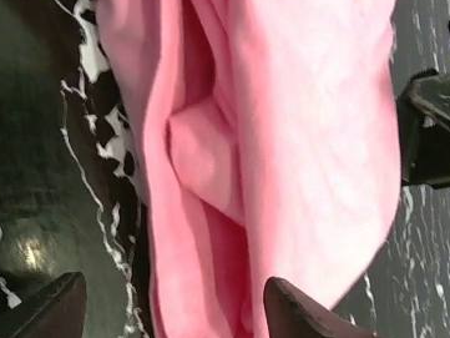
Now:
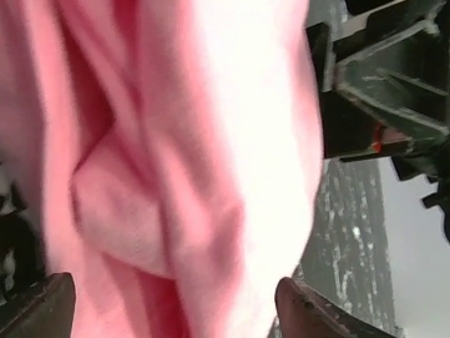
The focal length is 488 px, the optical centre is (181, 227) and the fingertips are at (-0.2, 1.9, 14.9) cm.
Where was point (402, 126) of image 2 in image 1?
out of view
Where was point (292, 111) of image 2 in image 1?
[368, 127]
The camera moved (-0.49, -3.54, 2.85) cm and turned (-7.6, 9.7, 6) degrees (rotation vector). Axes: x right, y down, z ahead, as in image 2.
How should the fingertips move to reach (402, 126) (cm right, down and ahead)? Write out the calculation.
Match in image 1: out of view, so can't triangulate
Depth ≈ 26.7 cm
Right of the camera = (x - centre x) * depth / focal length = (402 - 181) * 26.7 / 488 = 12.1 cm
Down from the camera = (y - centre y) * depth / focal length = (126 - 227) * 26.7 / 488 = -5.5 cm
Offset = (right, down, depth) - fingertips = (12.1, -5.5, 26.7) - (-0.2, 1.9, 14.9) = (12.3, -7.4, 11.8) cm
Is that point where the fingertips would close? no
